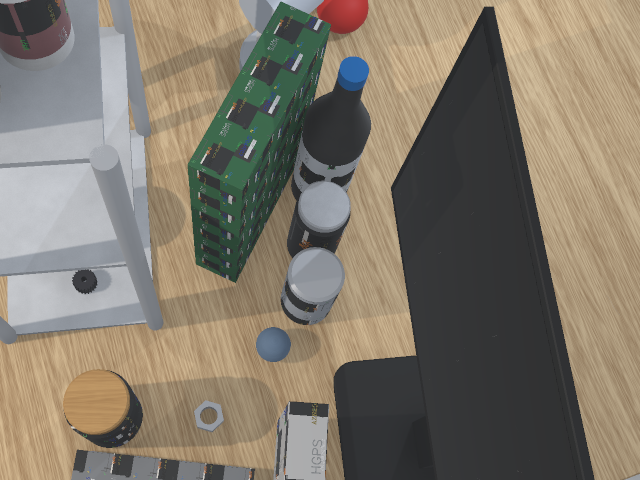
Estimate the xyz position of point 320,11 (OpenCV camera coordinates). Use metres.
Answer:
(0.001, -0.321, 1.136)

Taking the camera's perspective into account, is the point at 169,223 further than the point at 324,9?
No

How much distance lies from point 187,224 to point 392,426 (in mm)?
366

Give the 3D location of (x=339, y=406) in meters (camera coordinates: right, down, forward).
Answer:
(0.024, 0.204, 0.990)

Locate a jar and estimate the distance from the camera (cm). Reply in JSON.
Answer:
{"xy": [319, 218], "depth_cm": 92.1}

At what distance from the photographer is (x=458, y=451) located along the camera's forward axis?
781mm

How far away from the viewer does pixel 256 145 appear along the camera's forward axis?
76.1cm

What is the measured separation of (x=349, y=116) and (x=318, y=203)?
11.2 centimetres

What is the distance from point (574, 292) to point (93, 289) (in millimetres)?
628

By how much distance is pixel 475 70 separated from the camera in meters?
0.663

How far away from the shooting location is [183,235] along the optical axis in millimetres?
1048

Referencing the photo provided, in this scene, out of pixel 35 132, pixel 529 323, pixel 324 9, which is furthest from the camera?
pixel 324 9

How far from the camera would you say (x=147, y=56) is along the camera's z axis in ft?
3.699

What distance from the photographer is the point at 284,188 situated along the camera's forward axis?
3.565 ft

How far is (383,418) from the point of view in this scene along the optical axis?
0.991 m

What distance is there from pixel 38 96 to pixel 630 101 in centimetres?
92.1

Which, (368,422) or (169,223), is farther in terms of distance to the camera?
(169,223)

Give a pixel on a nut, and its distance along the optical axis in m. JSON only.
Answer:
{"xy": [208, 406], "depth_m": 0.964}

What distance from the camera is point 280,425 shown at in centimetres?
92.1
